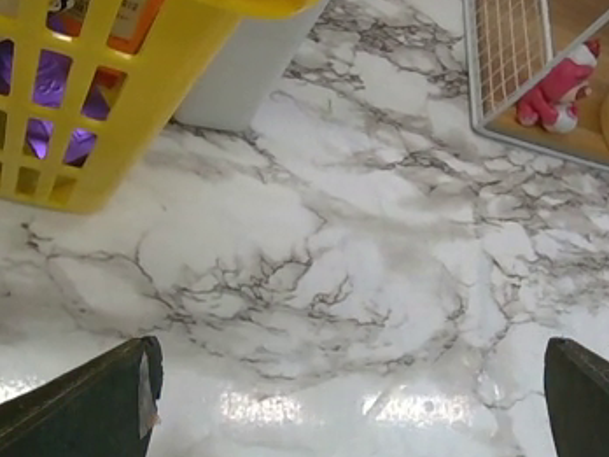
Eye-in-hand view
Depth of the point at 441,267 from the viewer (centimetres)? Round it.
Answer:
43
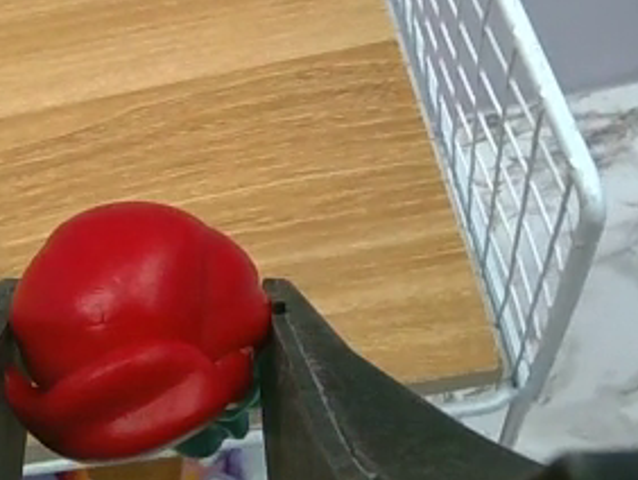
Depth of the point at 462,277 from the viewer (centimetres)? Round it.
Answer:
20
